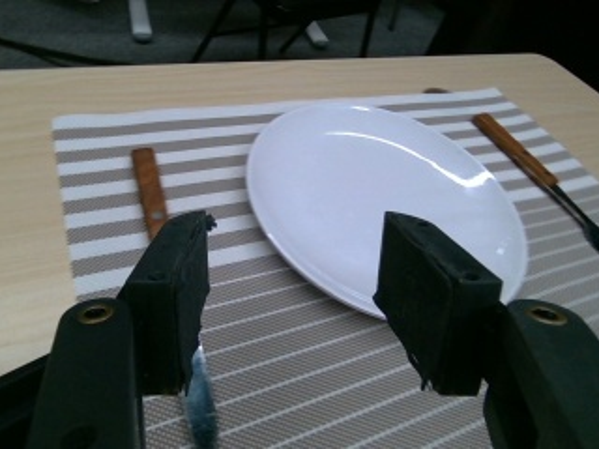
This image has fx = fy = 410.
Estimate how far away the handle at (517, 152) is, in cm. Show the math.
Actual size ≈ 9.6 cm
Edge pixels: (478, 115), (553, 186)
Size in the image = √((553 - 478)² + (186 - 115)²) = 103 px
Distance from the camera = focal length · actual size / size in the image = 410 · 9.6 / 103 = 38.2 cm
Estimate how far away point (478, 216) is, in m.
0.304
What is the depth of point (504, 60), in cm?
50.9
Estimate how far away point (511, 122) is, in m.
0.415
